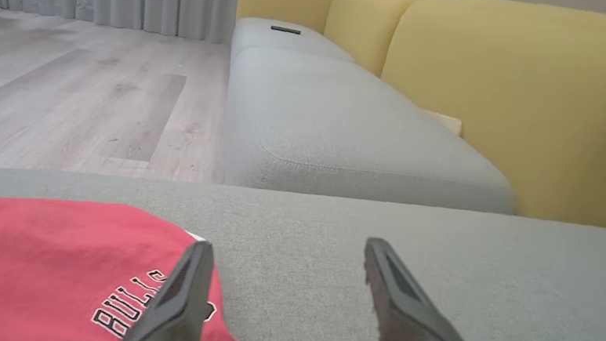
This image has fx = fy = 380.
Q: Please tell me the depth of the point at (x=1, y=152) as seen from the camera.
A: 1.125 m.
Q: Is the distance from the camera to the point at (x=448, y=340) greater than the distance to the point at (x=79, y=339)? (yes/no)
A: No.
Q: Tell me the distance from the viewpoint to the point at (x=600, y=179).
A: 0.721 m.
Q: Estimate the camera's range to the point at (x=150, y=9).
A: 3.434 m.
Q: From the camera, how far is the point at (x=356, y=334)?
A: 0.272 m.
Q: Work out how far the point at (x=72, y=33) is from the camera's viewpoint.
A: 2.864 m.
Q: Measure the straight-line distance from the point at (x=1, y=152) to the point at (x=72, y=33).
A: 2.134 m.
